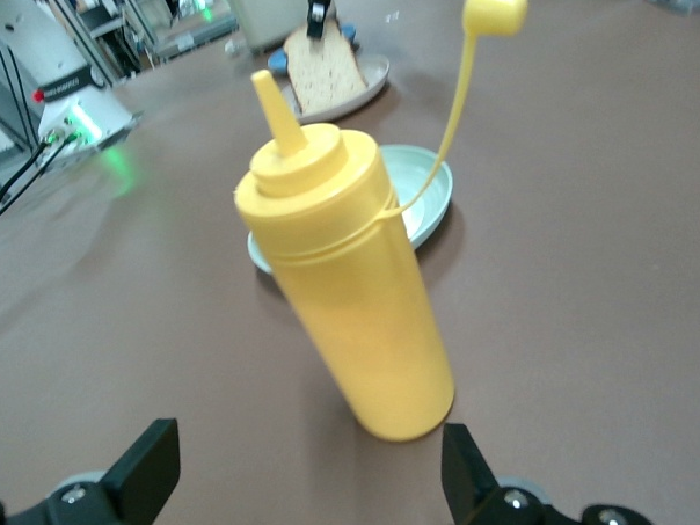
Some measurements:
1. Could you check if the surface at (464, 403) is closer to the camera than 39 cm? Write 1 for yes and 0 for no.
1
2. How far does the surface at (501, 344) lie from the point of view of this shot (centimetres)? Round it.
Approximately 28 cm.
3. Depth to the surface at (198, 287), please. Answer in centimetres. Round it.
Approximately 45 cm.
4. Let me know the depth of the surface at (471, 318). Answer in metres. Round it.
Approximately 0.31 m.
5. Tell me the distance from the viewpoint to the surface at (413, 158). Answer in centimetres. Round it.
Approximately 45 cm.
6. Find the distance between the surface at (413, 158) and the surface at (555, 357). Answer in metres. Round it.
Approximately 0.25 m.
